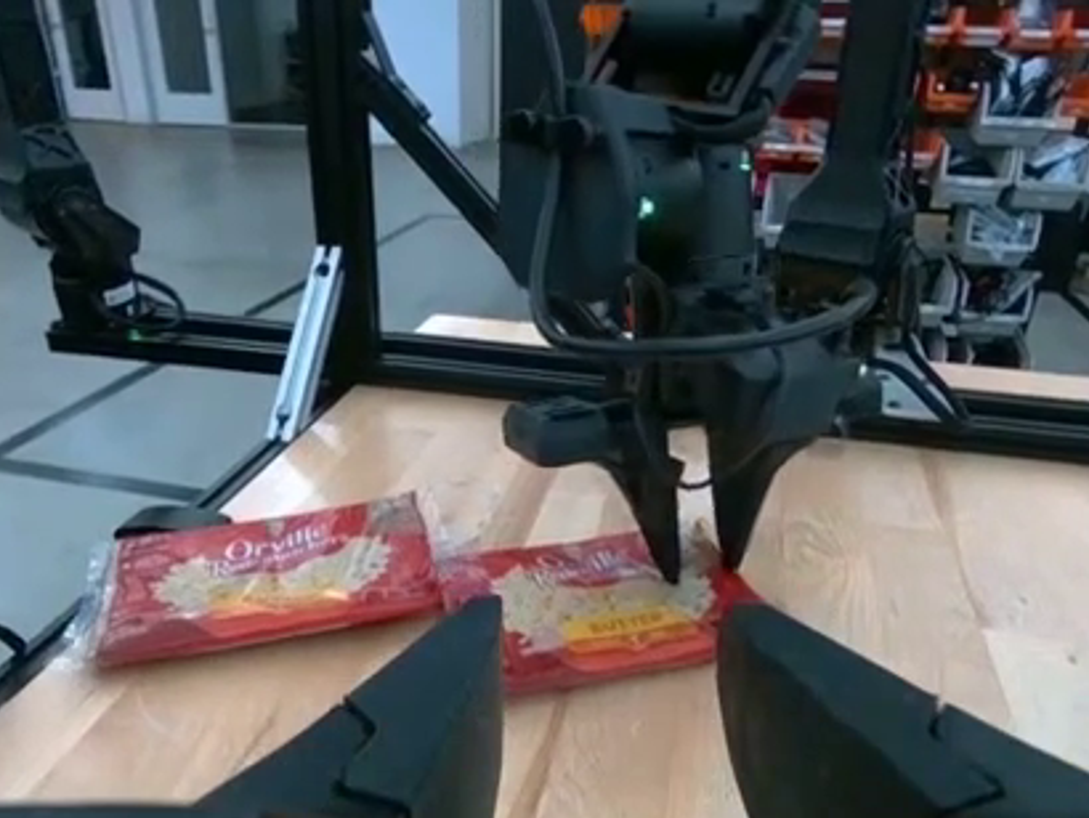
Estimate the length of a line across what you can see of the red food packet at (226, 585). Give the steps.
Real span ≈ 16.3 cm
Edge pixels: (89, 608), (432, 553)
Span in pixels = √((432 - 89)² + (608 - 553)²) = 347 px
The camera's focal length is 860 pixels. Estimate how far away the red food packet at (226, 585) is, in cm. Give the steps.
Distance from the camera = focal length · real span / span in pixels = 860 · 16.3 / 347 = 40.4 cm
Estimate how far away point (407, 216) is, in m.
4.451
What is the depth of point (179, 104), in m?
5.375
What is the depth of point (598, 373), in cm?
66.1
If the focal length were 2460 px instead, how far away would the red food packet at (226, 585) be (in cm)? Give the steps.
Distance from the camera = focal length · real span / span in pixels = 2460 · 16.3 / 347 = 115.6 cm
